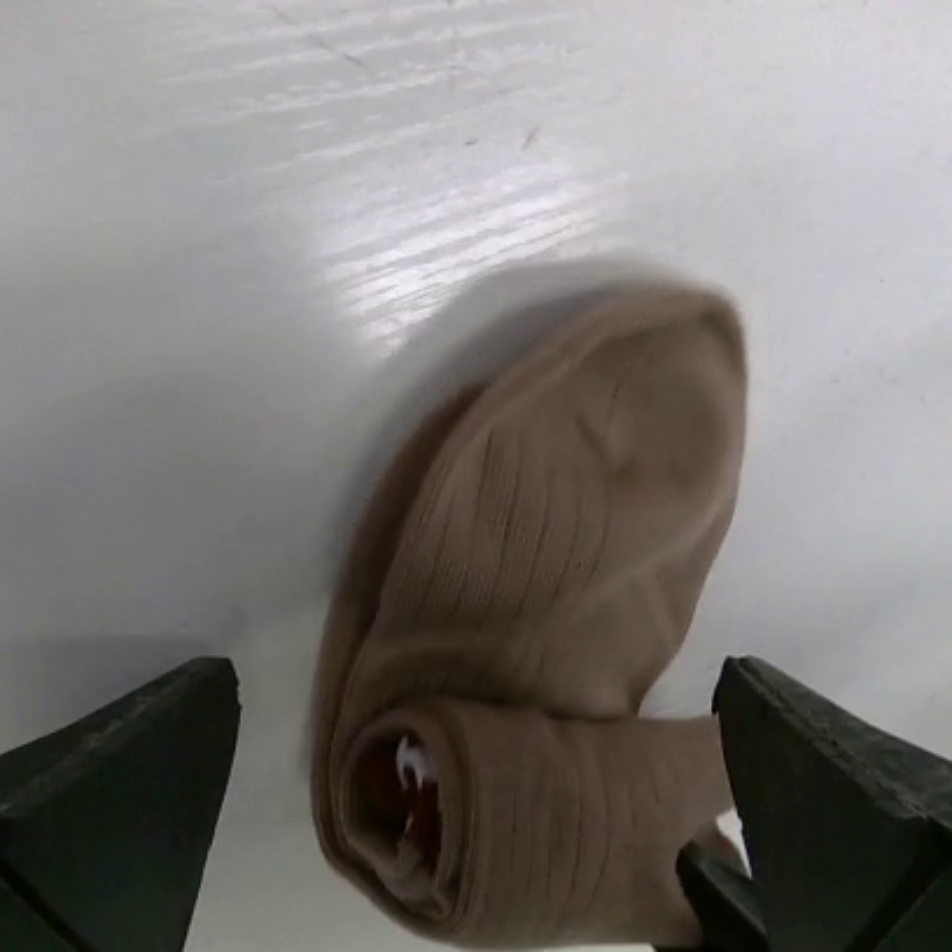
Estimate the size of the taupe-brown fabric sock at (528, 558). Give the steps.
True size ≈ 10.5 cm
Opposite edges: (514, 945), (537, 348)
Apparent size = √((537 − 514)² + (945 − 348)²) = 597 px
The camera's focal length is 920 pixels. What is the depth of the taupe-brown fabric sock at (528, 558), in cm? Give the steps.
Distance from the camera = focal length × true size ÷ apparent size = 920 × 10.5 ÷ 597 = 16.2 cm
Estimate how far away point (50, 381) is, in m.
0.121
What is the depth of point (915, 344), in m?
0.204
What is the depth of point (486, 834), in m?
0.154
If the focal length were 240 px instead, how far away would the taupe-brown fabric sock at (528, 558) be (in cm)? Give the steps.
Distance from the camera = focal length × true size ÷ apparent size = 240 × 10.5 ÷ 597 = 4.2 cm
